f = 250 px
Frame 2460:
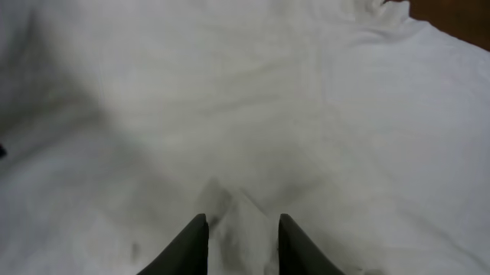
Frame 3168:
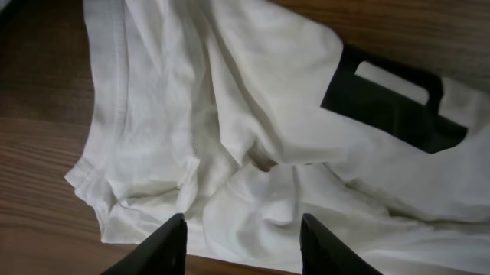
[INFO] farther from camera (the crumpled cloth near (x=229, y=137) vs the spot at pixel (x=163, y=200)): the spot at pixel (x=163, y=200)
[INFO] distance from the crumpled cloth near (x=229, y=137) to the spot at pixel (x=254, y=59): 5.3 cm
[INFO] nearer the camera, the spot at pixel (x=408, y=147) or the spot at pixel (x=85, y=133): the spot at pixel (x=408, y=147)
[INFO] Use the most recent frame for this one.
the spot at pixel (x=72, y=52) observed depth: 16.0 cm
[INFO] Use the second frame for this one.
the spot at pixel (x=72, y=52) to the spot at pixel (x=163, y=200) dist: 12.9 cm
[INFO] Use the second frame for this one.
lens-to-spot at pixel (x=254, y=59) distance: 15.0 cm
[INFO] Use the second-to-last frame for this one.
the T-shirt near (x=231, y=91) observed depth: 15.5 cm
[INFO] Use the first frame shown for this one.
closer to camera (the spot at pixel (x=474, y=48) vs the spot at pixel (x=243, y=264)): the spot at pixel (x=243, y=264)
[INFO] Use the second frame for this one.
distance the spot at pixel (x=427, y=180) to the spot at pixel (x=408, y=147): 3.3 cm
